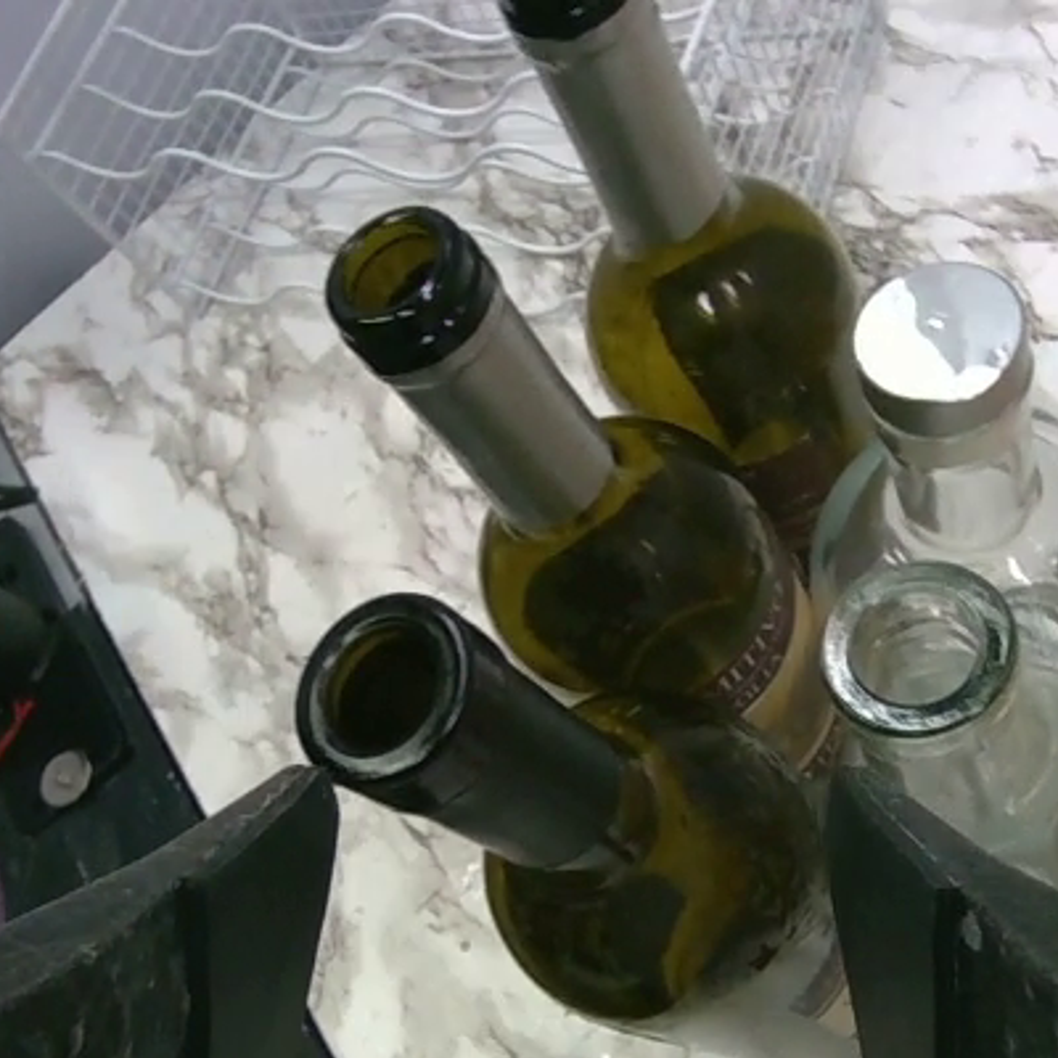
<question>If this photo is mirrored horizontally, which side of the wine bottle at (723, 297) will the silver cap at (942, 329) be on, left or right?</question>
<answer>left</answer>
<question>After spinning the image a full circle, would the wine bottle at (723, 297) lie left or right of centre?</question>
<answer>right</answer>
